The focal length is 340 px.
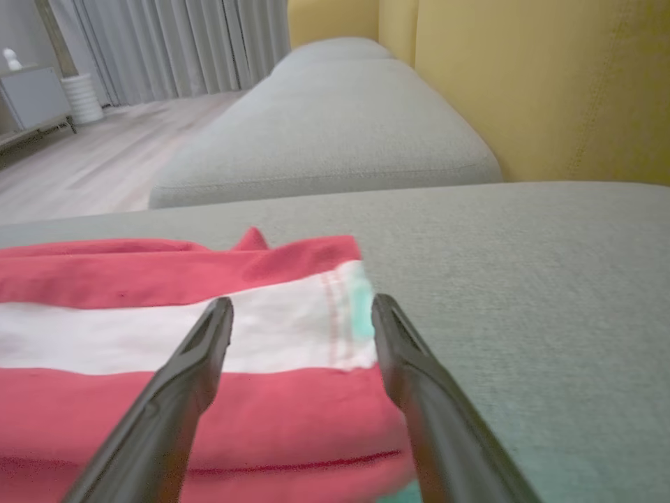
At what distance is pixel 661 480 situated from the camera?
0.12 metres

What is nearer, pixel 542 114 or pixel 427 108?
pixel 542 114

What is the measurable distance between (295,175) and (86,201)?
4.436 ft

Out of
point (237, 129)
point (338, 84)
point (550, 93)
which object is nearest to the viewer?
point (550, 93)

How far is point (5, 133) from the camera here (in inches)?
81.23

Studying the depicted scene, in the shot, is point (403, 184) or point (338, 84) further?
point (338, 84)

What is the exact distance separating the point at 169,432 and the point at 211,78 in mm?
3885

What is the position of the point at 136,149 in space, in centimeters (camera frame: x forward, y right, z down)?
(200.8, -119.8, -62.2)

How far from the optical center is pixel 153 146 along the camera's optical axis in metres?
2.00

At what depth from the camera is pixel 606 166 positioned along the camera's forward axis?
1.521 ft

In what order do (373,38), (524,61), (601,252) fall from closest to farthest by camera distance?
(601,252) < (524,61) < (373,38)

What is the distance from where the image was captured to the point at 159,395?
2.66 inches

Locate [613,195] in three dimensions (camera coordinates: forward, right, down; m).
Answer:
(0.324, 0.242, -0.048)

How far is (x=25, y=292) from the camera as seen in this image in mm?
142

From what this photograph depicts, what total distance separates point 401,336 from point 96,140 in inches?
113.39

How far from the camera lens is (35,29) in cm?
254.3

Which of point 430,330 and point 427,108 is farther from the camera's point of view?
point 427,108

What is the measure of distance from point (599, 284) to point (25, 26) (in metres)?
3.81

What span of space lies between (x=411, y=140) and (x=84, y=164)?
2.03m

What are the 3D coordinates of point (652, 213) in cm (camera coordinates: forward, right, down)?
(29.1, 24.9, -2.9)

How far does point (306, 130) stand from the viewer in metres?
0.60

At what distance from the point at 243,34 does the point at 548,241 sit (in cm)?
364.8

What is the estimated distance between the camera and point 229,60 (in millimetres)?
3277
